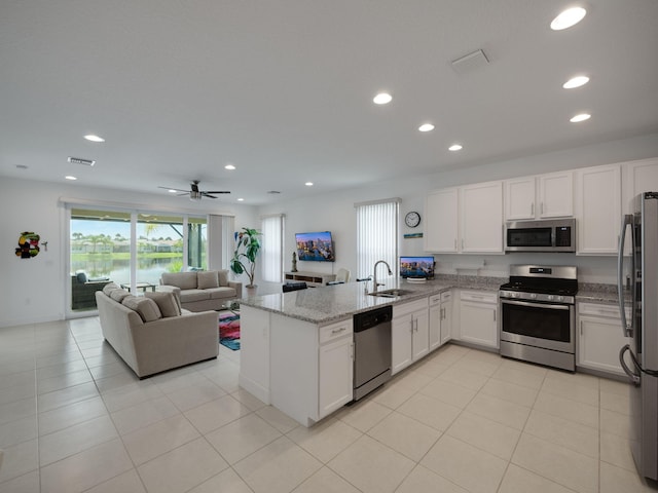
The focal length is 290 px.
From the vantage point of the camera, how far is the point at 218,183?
5.75m

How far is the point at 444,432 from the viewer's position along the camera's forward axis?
7.49 feet

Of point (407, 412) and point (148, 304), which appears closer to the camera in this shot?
point (407, 412)

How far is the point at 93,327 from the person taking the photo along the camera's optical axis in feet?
17.4

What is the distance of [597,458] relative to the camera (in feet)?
6.59

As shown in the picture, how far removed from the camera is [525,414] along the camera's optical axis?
2529 mm

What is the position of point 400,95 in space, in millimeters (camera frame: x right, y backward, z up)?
(597, -2430, 1266)

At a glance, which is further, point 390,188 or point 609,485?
point 390,188

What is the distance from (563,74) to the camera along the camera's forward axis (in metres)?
2.13

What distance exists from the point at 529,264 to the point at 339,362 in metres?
3.19

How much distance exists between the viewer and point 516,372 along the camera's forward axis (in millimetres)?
3361

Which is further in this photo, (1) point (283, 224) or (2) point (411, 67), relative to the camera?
(1) point (283, 224)

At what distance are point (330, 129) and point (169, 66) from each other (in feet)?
5.23

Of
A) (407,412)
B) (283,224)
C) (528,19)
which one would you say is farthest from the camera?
(283,224)

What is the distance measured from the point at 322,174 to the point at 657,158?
4.06m

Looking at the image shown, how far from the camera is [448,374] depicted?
3318 millimetres

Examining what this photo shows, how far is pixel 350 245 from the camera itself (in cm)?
634

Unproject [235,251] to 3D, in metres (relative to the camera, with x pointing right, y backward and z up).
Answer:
(-2.67, -8.34, -0.13)

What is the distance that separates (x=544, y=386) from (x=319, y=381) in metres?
2.46

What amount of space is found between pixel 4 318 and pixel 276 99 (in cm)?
656

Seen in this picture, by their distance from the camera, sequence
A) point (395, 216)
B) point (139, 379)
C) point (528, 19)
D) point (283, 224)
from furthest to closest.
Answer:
point (283, 224), point (395, 216), point (139, 379), point (528, 19)

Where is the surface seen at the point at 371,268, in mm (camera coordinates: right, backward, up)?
(866, -5906, -449)

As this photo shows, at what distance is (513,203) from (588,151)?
1023 millimetres
